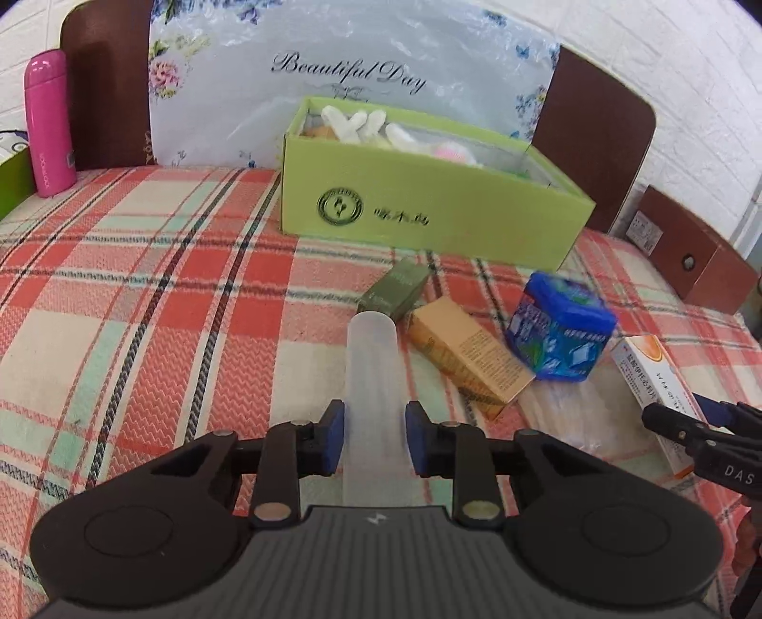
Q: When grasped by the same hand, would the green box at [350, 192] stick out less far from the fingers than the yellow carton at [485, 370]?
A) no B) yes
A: A
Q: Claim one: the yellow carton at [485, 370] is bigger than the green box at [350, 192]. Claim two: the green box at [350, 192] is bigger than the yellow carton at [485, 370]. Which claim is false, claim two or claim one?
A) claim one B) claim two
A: A
